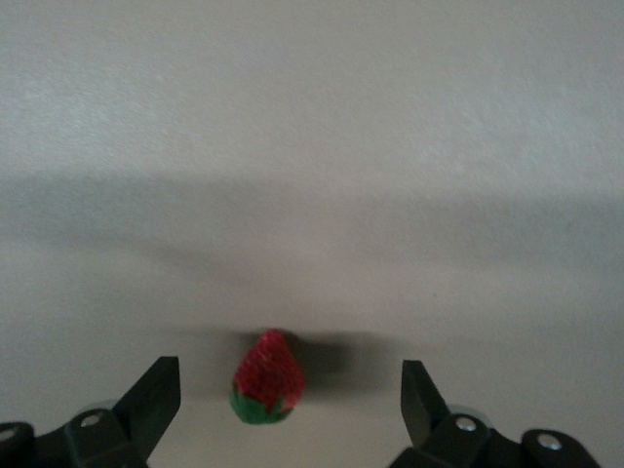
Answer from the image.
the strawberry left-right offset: 0.009 m to the left
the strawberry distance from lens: 0.157 m
